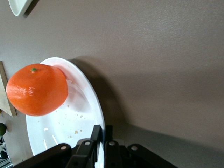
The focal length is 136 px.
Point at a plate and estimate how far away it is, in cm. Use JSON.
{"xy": [63, 134], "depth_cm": 24.1}
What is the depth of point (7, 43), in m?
0.43
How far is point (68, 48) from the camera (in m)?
0.22
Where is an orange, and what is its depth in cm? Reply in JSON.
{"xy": [36, 89], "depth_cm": 15.2}
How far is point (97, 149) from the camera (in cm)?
13.1
